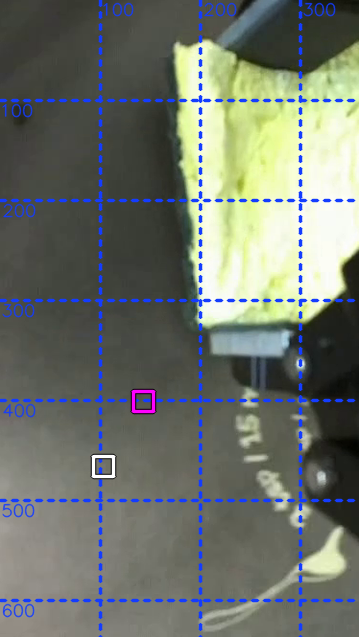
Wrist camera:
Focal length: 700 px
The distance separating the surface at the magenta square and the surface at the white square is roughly 1.8 cm.
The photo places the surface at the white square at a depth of 16.1 cm.
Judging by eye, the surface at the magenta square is 16.5 cm from the camera.
